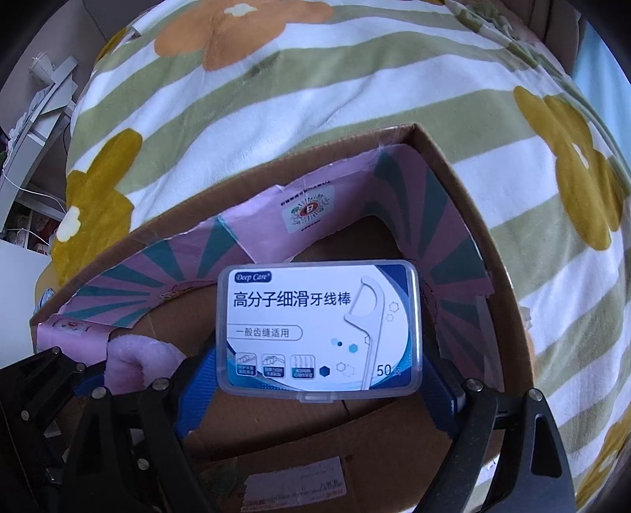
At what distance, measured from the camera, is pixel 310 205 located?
12.3cm

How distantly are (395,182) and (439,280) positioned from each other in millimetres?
62

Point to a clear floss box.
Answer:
[322,328]

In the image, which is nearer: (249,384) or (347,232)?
(249,384)

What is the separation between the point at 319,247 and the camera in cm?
17.8

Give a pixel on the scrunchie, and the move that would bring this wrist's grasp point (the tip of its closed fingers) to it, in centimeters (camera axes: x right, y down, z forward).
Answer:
[138, 363], offset (-10.8, 2.0, -2.0)

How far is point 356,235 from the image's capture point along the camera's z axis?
177mm

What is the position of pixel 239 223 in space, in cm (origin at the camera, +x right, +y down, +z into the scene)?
(-3.5, -2.1, 10.5)

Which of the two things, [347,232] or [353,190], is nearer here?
[353,190]

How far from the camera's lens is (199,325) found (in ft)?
0.586

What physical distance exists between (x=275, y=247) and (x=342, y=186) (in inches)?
2.14

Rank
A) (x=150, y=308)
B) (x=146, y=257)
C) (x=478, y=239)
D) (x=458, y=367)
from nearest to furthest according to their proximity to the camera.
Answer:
(x=478, y=239) → (x=146, y=257) → (x=458, y=367) → (x=150, y=308)

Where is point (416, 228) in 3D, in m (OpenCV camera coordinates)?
(0.059, -0.024, 0.132)

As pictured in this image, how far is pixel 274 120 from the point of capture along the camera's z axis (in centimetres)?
19.9

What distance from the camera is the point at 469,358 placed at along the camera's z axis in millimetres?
114

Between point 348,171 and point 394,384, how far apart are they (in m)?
0.094

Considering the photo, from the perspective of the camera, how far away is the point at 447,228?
4.03 inches

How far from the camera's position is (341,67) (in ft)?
0.662

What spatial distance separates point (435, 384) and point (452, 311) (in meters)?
0.064
